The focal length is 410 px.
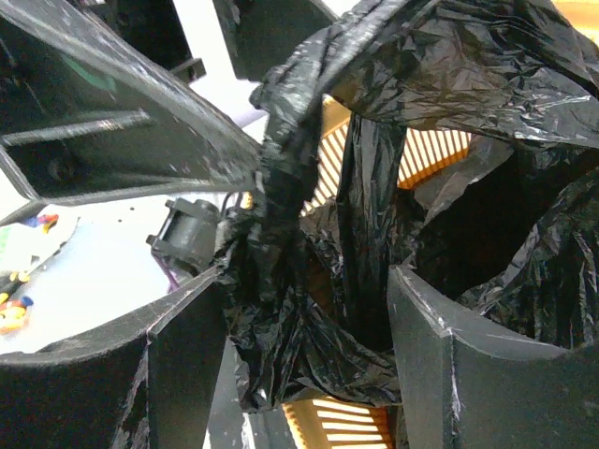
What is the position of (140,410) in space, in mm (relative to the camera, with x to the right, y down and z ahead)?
(-29, 34, 77)

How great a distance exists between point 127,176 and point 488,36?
0.413 ft

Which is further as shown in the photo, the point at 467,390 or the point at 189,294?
the point at 189,294

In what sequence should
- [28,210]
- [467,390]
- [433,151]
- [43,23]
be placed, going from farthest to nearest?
1. [28,210]
2. [433,151]
3. [43,23]
4. [467,390]

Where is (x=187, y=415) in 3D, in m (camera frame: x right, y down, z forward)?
(-0.027, 0.047, 0.102)

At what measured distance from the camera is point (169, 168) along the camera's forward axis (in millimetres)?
125

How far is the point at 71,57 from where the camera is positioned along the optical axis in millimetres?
112

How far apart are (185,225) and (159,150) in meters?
0.369

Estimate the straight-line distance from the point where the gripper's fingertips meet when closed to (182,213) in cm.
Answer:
36.1

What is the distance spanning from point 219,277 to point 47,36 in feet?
0.248

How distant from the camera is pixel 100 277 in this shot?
71.4cm

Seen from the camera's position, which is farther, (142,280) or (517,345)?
(142,280)

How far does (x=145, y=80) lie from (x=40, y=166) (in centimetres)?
5.3

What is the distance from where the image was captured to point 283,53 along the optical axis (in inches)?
7.30

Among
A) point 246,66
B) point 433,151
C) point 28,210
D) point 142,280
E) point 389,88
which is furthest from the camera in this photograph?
point 28,210

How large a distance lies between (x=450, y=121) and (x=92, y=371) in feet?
0.406

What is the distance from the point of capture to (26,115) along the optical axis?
12.7 centimetres

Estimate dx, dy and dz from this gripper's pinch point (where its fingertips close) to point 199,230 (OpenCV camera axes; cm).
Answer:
(-12.0, -1.1, 33.4)

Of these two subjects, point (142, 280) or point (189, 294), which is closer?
point (189, 294)

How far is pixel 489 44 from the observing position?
12.9cm

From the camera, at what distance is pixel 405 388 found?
0.113 m

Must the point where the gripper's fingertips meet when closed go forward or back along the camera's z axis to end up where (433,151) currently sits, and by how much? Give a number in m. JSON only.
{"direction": "forward", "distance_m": 0.148}

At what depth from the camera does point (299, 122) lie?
98 millimetres

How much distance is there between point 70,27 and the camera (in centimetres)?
10.4

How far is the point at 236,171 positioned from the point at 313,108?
3.0 centimetres

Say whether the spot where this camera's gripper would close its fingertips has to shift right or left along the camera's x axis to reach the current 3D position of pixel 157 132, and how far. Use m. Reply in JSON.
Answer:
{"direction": "left", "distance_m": 0.044}

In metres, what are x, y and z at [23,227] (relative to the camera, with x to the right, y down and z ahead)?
(-0.525, 0.006, 0.806)
